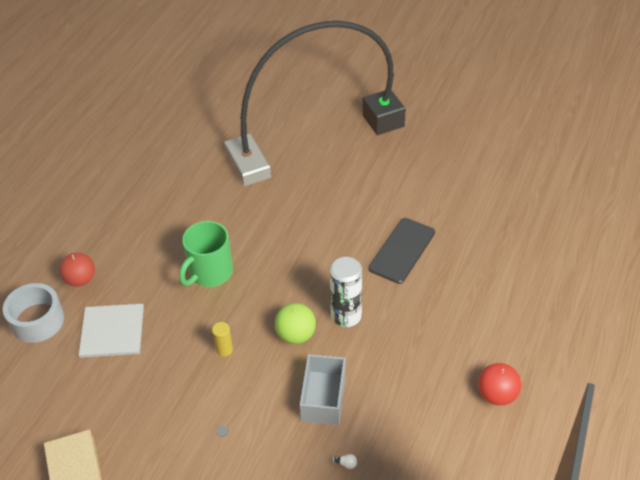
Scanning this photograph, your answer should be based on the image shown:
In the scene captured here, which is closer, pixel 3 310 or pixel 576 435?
pixel 576 435

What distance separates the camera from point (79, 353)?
160.0 cm

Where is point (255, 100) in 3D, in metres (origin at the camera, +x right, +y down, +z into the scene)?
(-0.140, -0.303, 2.036)

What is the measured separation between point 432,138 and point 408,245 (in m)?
0.307

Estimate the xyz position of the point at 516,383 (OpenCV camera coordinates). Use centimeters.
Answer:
(31.1, 22.7, 148.5)

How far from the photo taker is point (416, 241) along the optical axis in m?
1.747

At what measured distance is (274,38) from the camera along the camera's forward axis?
2181mm

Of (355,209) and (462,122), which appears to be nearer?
(355,209)

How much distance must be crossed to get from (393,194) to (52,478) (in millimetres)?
825

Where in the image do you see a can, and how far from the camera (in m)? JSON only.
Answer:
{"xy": [345, 291], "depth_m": 1.552}

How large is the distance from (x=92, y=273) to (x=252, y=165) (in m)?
0.384

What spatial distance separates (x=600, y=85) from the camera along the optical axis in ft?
6.696

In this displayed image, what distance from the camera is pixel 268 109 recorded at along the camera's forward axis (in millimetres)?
2016

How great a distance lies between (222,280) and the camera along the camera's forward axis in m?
1.697

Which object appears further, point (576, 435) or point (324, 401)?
point (324, 401)

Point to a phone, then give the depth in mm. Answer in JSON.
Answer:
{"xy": [401, 250], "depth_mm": 1733}

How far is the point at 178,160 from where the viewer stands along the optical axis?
75.52 inches

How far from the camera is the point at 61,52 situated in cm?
216.6

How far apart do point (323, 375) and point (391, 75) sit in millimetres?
657
